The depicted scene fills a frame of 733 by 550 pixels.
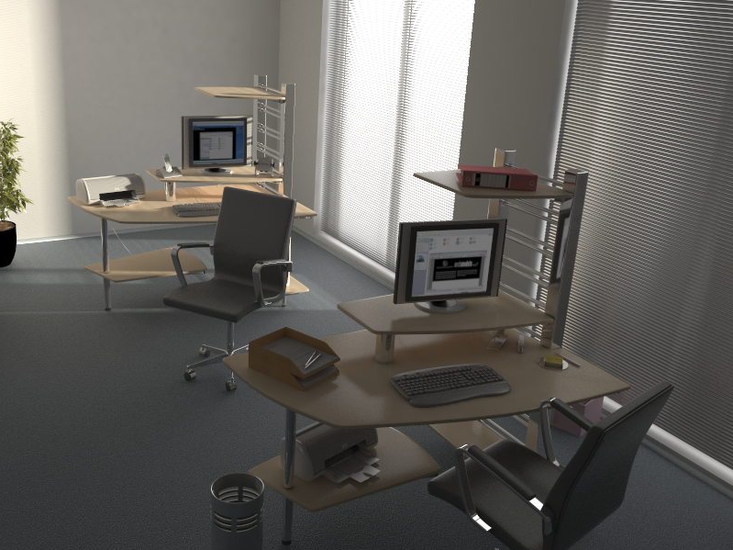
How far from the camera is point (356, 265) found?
684 cm

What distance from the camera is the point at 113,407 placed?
14.6ft

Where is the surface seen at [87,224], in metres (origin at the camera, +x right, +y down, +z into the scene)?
(-2.45, -0.44, 7.16)

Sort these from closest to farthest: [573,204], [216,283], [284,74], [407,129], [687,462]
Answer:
1. [573,204]
2. [687,462]
3. [216,283]
4. [407,129]
5. [284,74]

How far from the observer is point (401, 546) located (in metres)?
3.51

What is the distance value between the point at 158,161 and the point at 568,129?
4001 mm

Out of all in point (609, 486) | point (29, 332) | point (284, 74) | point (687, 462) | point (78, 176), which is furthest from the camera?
point (284, 74)

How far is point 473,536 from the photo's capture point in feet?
11.8

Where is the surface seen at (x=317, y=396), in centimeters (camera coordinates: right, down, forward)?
(-19, 48, 321)

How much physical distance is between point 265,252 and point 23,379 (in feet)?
5.12

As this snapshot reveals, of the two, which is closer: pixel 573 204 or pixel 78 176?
pixel 573 204

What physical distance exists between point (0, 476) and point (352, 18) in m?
4.36

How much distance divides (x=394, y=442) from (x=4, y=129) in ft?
13.7

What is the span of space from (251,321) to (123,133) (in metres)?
2.48

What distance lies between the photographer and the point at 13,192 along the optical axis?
20.8ft

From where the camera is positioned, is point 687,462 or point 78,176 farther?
point 78,176

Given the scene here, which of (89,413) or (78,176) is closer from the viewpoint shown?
(89,413)

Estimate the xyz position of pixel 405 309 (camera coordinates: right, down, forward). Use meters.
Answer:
(0.18, 0.16, 3.69)

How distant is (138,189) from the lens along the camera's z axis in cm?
569

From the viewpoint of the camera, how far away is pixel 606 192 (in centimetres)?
454

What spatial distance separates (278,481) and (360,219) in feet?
12.1

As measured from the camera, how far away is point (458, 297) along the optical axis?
371 cm

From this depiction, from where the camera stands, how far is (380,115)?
641cm
